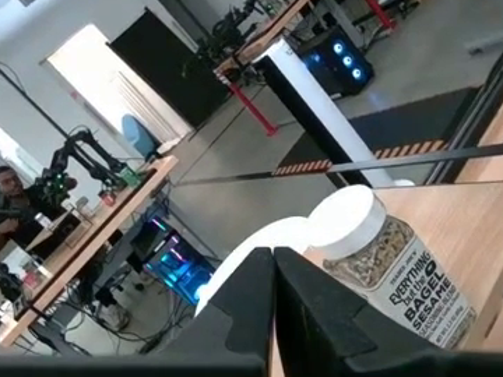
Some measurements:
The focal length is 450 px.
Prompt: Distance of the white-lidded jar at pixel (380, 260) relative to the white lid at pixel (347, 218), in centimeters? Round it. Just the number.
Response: 3

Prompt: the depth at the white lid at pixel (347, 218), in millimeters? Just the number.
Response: 232

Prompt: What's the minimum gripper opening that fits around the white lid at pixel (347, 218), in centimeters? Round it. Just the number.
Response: 4

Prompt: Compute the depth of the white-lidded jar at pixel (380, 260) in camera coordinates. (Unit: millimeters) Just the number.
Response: 231

